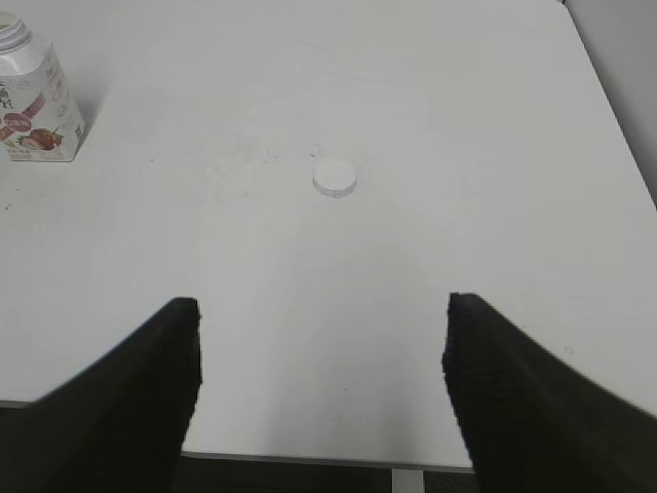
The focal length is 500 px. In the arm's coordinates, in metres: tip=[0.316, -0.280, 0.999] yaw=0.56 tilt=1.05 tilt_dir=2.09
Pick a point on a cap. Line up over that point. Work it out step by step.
Cap: pixel (335, 178)
Where the gripper would land: (298, 488)
Offset right in the image ≈ 0.029 m
Offset up in the image ≈ 0.244 m
Image right, in the arm's axes = (cos(yaw), sin(yaw)) = (cos(0.56), sin(0.56)) = (0.847, 0.531)
Image up, in the arm's axes = (-sin(yaw), cos(yaw)) = (-0.531, 0.847)
Move = offset right · image right + offset up · image up = 0.029 · (0.847, 0.531) + 0.244 · (-0.531, 0.847) = (-0.105, 0.222) m
New position = tip + move = (0.316, -0.280) + (-0.105, 0.222) = (0.211, -0.058) m
Distance to move = √((-0.105)² + 0.222²) = 0.246 m
Lined up before the move (within 0.02 m)? 0.246 ≥ 0.02, so no
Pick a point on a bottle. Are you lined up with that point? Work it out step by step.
Bottle: pixel (36, 102)
Where the gripper would land: (298, 488)
Offset right in the image ≈ -0.207 m
Offset up in the image ≈ 0.263 m
Image right, in the arm's axes = (cos(yaw), sin(yaw)) = (cos(0.56), sin(0.56)) = (0.847, 0.531)
Image up, in the arm's axes = (-sin(yaw), cos(yaw)) = (-0.531, 0.847)
Move = offset right · image right + offset up · image up = -0.207 · (0.847, 0.531) + 0.263 · (-0.531, 0.847) = (-0.315, 0.113) m
New position = tip + move = (0.316, -0.280) + (-0.315, 0.113) = (0.001, -0.167) m
Distance to move = √((-0.315)² + 0.113²) = 0.335 m
Lined up (within 0.02 m)? 0.335 ≥ 0.02, so no
